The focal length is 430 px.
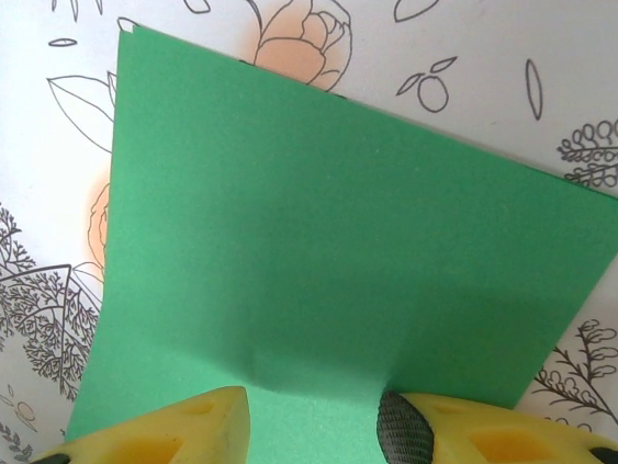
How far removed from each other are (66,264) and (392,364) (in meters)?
0.09

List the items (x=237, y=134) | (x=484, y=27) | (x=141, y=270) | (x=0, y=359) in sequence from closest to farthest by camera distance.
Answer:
(x=484, y=27) < (x=237, y=134) < (x=141, y=270) < (x=0, y=359)

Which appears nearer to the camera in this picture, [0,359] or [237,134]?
[237,134]

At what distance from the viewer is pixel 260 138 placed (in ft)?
0.27

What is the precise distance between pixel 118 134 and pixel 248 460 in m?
0.09

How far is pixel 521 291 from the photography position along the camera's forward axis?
71mm

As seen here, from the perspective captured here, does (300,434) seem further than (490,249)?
Yes

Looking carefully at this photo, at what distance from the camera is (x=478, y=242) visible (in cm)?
7.1

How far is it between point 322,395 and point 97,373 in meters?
0.07

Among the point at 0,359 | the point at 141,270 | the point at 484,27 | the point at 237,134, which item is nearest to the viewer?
the point at 484,27

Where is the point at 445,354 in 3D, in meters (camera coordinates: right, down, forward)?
(0.026, 0.023, 0.080)

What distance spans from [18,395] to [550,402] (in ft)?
0.52

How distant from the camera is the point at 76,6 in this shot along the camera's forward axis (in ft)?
0.29

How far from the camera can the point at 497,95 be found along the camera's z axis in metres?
0.06

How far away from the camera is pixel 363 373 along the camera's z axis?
0.09 m

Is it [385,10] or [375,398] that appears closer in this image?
[385,10]

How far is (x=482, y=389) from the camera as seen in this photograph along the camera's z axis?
79mm

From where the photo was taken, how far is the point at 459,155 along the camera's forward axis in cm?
6.8

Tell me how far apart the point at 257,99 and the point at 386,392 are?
63mm

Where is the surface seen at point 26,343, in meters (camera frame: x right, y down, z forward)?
(-0.086, 0.034, 0.131)

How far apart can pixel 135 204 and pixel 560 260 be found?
0.09 meters

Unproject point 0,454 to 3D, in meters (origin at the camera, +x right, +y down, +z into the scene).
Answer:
(-0.115, 0.083, 0.160)

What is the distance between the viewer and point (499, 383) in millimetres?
77
